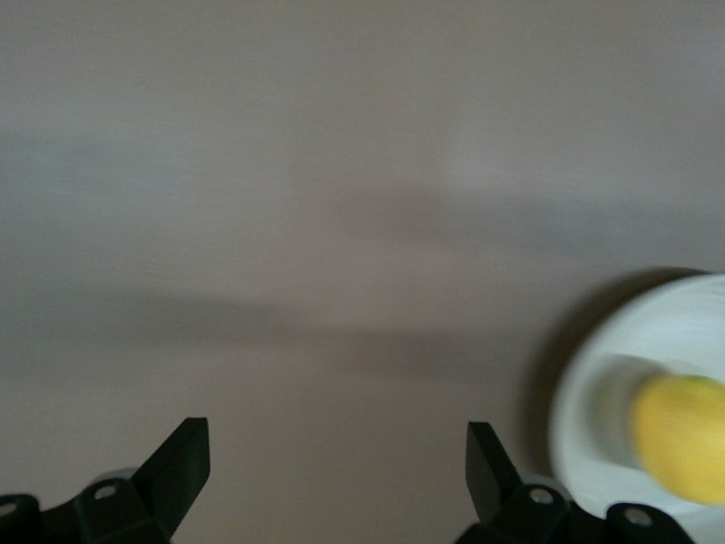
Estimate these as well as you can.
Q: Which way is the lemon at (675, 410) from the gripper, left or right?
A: I'm going with right.
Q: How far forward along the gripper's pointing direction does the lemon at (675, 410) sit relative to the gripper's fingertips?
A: Estimated 8.3 centimetres.
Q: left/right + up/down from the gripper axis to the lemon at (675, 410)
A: Shift 18.7 centimetres right and 2.1 centimetres down.
